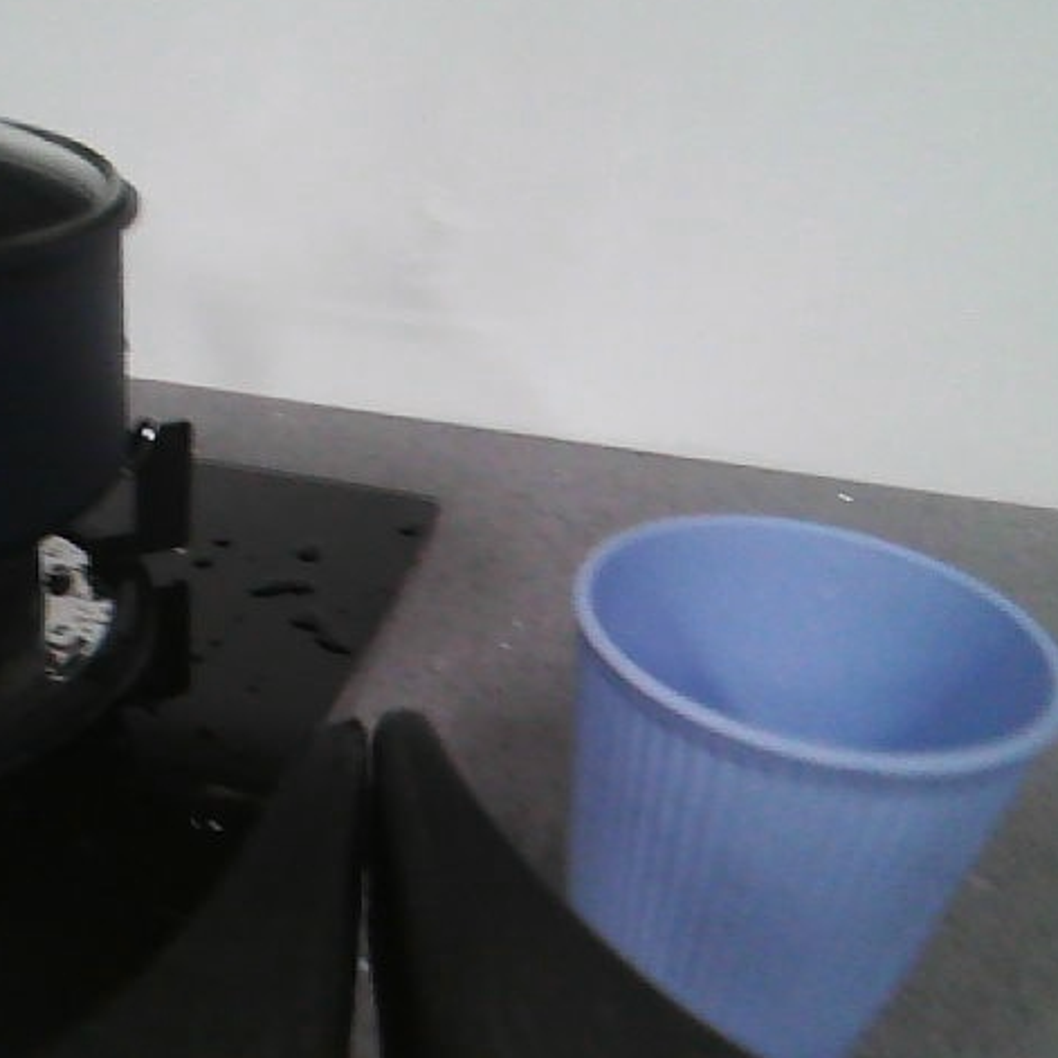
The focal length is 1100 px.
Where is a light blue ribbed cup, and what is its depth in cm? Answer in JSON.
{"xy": [814, 708], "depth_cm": 24.3}
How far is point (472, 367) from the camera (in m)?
0.539
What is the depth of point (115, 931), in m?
0.252
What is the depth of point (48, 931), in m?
0.251
